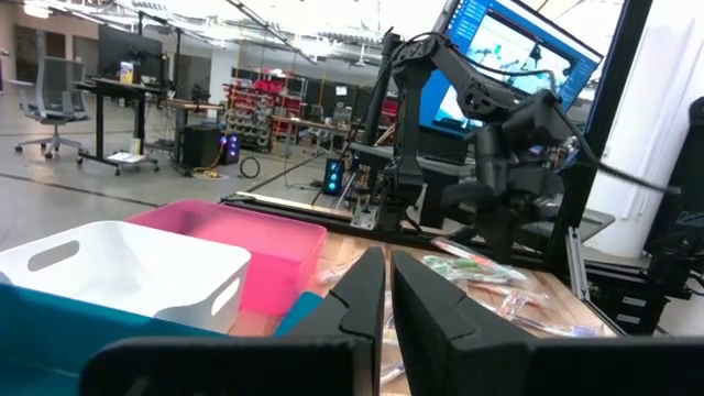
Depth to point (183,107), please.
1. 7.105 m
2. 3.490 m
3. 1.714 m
2.
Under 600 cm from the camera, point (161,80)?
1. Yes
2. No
1.
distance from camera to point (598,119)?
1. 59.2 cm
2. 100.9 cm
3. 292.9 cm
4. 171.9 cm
1.
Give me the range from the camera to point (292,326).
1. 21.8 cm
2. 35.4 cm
2.
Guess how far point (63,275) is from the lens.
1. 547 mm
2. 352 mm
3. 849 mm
2.
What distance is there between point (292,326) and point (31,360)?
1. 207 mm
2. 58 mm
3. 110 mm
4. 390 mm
1.
